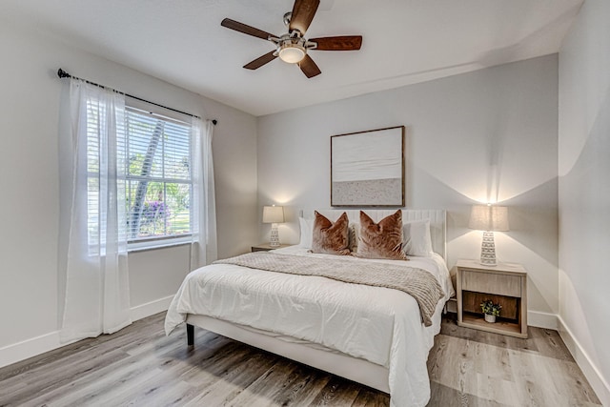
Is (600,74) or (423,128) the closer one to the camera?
(600,74)

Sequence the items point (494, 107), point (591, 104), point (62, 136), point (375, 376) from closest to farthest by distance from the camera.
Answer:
point (375, 376) → point (591, 104) → point (62, 136) → point (494, 107)

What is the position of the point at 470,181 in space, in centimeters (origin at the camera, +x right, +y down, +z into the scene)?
(186, -25, 326)

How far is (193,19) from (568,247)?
3754 mm

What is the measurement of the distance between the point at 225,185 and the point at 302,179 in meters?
1.17

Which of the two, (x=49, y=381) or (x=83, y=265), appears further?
(x=83, y=265)

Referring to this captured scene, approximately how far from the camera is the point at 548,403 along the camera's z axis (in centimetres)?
181

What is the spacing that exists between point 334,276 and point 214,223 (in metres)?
2.35

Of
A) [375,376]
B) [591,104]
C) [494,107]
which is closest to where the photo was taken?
[375,376]

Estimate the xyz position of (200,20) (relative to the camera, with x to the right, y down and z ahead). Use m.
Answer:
(-0.84, -1.47, 2.32)

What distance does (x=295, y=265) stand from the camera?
2.53 m

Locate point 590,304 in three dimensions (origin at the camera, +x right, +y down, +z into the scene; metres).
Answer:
(2.04, 0.72, 2.06)

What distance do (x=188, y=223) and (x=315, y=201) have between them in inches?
71.2

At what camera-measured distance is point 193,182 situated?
12.6 ft

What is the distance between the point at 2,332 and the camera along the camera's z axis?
89.9 inches

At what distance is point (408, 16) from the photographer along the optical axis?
2270 mm

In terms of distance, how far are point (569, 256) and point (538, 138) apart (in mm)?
1201

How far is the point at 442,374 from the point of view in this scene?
213cm

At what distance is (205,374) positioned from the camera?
2.15 metres

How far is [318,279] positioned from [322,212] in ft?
6.85

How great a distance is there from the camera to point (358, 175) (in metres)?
3.96

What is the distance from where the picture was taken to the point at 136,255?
319 centimetres

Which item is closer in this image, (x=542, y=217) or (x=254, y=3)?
(x=254, y=3)
